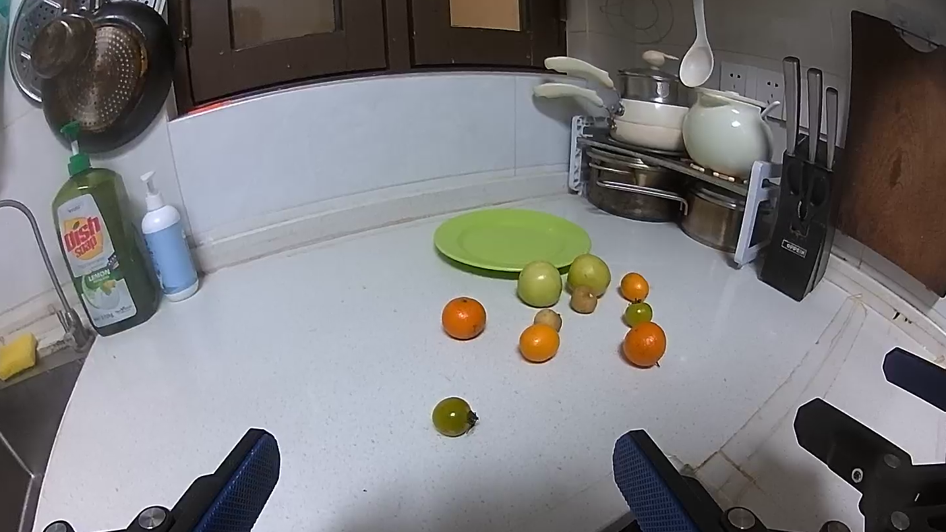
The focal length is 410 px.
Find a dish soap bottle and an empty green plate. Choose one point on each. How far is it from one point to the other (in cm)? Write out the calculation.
Dish soap bottle: pixel (101, 259), depth ≈ 37.2 cm
Empty green plate: pixel (511, 239), depth ≈ 58.3 cm
Difference across the image ≈ 53.7 cm
Depth difference = 58.3 − 37.2 = 21.1 cm
Distance = √(difference across the image² + depth difference²) = √(53.7² + 21.1²) = 57.7 cm
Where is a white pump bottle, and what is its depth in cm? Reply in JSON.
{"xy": [167, 252], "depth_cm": 44.7}
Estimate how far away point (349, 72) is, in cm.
58.2
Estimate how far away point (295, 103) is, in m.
0.52
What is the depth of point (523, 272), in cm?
42.9
